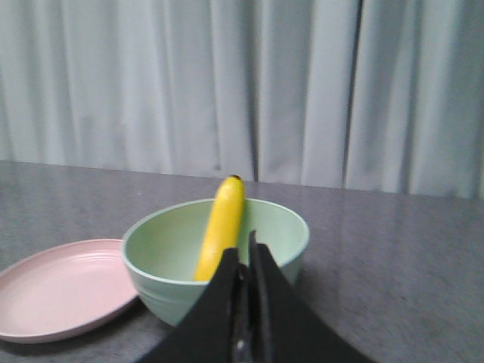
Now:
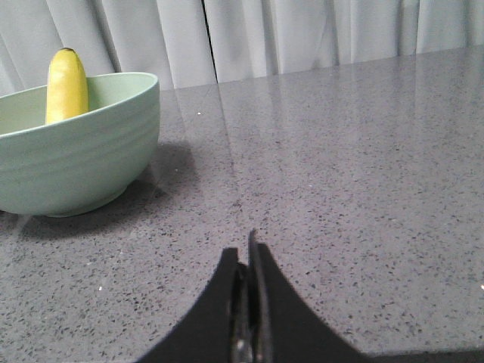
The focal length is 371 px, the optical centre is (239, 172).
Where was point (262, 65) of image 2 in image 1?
[393, 180]
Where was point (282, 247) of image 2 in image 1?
out of view
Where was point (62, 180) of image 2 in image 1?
hidden
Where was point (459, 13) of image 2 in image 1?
out of view
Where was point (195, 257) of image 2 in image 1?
out of view
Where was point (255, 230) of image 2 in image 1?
out of view
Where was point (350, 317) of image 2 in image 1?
out of view
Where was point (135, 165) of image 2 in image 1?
hidden
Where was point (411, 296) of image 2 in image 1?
out of view
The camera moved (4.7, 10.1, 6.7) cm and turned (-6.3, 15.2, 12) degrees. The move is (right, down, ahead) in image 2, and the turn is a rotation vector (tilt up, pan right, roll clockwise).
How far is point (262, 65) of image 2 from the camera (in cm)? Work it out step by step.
Match in image 1: (393, 180)
Lens distortion: small
With the camera's turn undone = (393, 180) rotated by (6.3, -15.2, -12) degrees = (282, 120)
Shift in y = 120 − 65 = 55 px
Pixels from centre = 120 − 172 = -52 px
Depth = (focal length × move down − pixels from centre × move ahead) ÷ shift = (371 × 10.1 − (-52) × 6.7) ÷ 55 = (3747.1 − (-348.4)) ÷ 55 = 4095.5 ÷ 55 = 74.5 cm
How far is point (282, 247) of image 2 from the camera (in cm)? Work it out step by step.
Match in image 1: out of view, so can't triangulate
Depth by eye ≈ 25.5 cm
